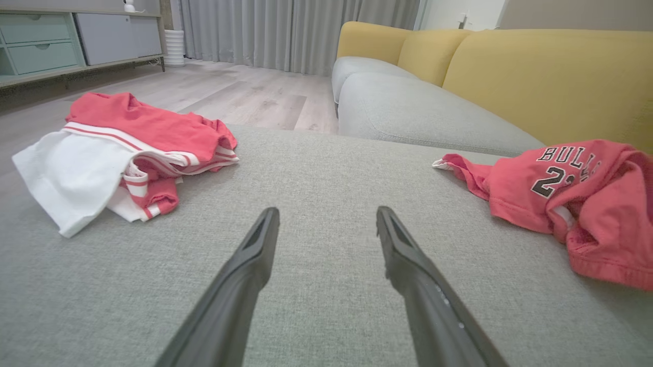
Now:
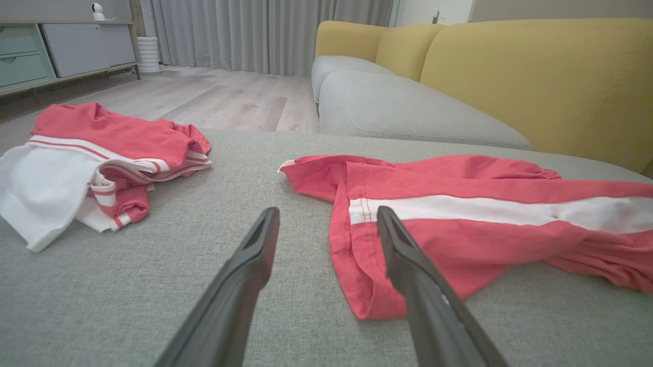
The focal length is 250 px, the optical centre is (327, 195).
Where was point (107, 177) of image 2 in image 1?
[140, 168]
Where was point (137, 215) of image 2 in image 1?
[167, 207]
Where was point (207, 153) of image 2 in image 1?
[234, 149]
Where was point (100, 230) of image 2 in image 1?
[130, 220]
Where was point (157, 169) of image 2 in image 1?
[187, 163]
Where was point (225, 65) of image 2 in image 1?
[247, 61]
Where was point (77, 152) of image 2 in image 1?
[110, 141]
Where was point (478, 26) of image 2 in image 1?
[507, 33]
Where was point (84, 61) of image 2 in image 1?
[113, 51]
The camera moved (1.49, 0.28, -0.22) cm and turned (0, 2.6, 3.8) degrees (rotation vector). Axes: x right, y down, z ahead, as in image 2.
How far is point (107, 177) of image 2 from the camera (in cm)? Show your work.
Same point in image 1: (140, 168)
Lens distortion: too large to triangulate
Estimated depth: about 21.1 cm
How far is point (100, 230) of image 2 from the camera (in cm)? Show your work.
Same point in image 1: (130, 220)
Lens distortion: too large to triangulate
Estimated depth: about 19.4 cm
